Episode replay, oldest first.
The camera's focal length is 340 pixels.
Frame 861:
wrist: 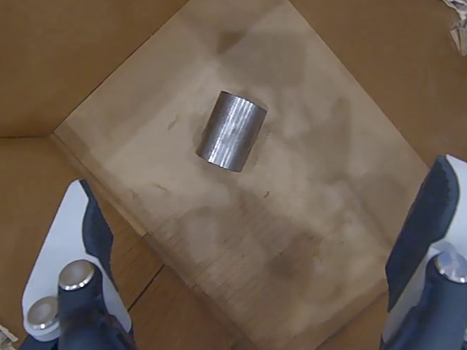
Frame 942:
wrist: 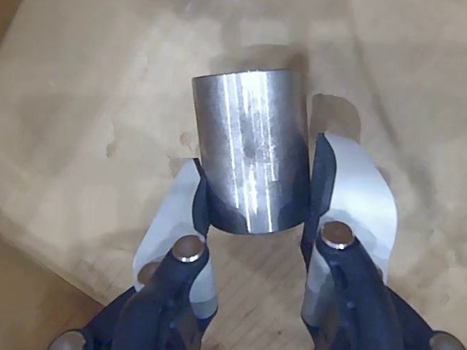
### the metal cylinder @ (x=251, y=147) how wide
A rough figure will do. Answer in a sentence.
It measures about 3cm.

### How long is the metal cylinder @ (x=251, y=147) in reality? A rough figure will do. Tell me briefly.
About 5cm, I think.

